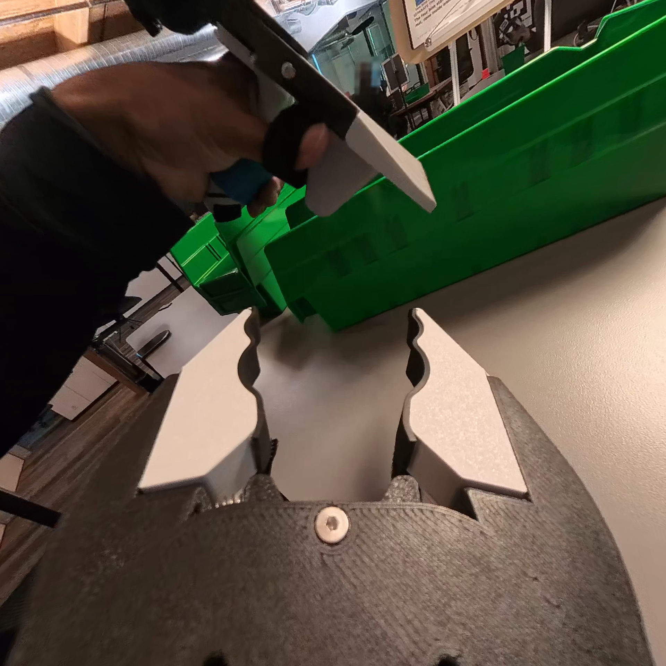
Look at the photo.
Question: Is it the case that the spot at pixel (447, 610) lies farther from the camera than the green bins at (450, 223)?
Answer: No

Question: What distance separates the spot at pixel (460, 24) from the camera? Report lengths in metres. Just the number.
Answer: 0.473

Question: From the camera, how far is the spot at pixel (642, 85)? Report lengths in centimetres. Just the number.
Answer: 14.8

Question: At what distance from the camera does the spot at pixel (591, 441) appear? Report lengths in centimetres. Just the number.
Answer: 11.4

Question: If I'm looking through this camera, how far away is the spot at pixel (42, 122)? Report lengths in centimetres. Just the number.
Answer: 14.1

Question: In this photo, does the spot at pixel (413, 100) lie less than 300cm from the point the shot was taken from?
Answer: No

